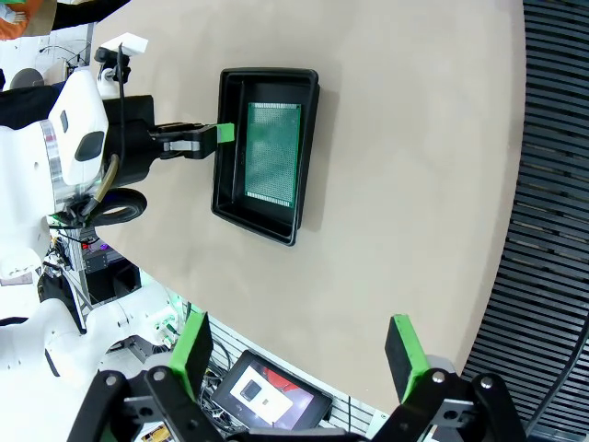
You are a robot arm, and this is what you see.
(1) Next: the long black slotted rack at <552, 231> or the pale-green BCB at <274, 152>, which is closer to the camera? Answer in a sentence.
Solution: Comparing how far the long black slotted rack at <552, 231> and the pale-green BCB at <274, 152> are from the camera, the nearer is the long black slotted rack.
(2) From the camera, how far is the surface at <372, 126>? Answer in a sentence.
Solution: The depth of the surface at <372, 126> is 30.5 cm.
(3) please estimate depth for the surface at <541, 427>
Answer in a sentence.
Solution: The surface at <541, 427> has a depth from the camera of 22.3 cm.
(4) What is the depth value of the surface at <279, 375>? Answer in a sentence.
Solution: Looking through the camera, the surface at <279, 375> is about 67.5 cm away.
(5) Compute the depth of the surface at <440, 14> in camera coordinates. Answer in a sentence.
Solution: The surface at <440, 14> sits 23.2 cm from the camera.
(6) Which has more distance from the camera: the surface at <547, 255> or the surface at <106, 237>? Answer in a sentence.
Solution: As for the surface at <106, 237> and the surface at <547, 255>, the farther away is the surface at <106, 237>.
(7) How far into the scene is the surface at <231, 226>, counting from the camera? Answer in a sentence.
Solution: The estimated depth of the surface at <231, 226> from the camera is 46.3 cm.
